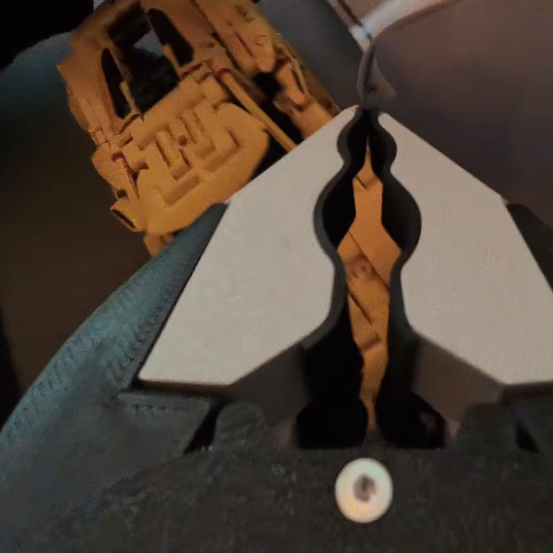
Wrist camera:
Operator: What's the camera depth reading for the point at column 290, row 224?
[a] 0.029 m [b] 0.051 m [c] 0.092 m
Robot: c
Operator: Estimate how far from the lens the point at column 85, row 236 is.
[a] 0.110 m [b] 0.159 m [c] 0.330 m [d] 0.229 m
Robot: c
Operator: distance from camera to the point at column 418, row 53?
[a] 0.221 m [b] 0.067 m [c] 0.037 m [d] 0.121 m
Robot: d
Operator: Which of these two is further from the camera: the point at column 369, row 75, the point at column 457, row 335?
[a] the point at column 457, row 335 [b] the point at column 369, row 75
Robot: b
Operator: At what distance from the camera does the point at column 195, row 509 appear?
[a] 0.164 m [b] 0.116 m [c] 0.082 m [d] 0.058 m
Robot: d
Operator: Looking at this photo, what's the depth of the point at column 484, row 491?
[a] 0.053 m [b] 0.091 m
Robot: a
